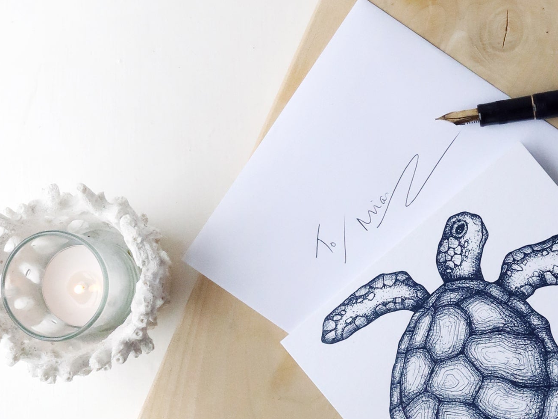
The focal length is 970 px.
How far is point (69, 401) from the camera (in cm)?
50.0
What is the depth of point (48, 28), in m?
0.494
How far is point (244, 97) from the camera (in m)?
0.484
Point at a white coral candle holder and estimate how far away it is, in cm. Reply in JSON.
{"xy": [77, 226], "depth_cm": 44.2}
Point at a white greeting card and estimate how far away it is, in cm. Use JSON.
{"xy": [501, 361], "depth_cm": 45.1}
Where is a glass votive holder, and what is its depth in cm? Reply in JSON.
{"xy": [68, 283], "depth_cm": 44.8}
